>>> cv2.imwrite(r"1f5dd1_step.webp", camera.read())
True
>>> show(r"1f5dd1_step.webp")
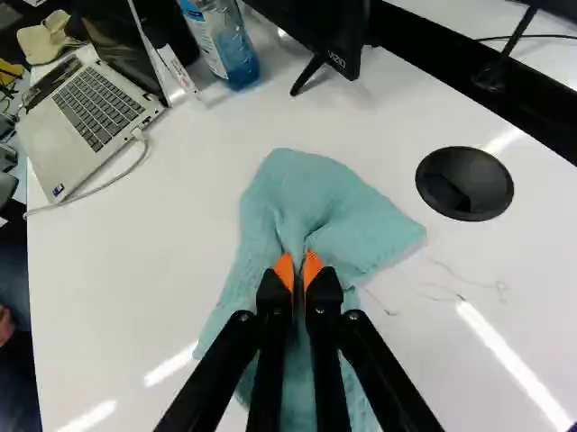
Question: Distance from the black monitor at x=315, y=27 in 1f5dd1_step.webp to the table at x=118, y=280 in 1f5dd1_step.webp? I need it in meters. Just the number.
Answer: 0.370

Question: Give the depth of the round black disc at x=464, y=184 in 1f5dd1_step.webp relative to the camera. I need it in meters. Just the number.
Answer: 0.217

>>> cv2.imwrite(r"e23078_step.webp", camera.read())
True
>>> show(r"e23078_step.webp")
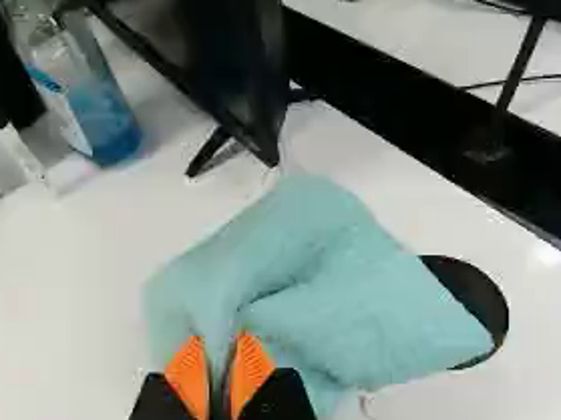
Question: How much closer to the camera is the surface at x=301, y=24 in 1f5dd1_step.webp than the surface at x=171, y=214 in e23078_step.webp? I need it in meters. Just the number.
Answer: 0.169

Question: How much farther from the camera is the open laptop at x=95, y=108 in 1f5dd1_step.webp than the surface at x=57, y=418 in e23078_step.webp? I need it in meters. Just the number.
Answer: 0.061

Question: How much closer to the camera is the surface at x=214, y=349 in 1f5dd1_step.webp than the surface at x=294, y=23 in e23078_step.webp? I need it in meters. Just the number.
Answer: 0.496

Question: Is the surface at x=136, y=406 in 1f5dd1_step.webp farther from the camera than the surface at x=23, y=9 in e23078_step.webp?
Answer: No.

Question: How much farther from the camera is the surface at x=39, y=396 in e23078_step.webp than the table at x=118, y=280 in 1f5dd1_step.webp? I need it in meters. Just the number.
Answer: 0.080

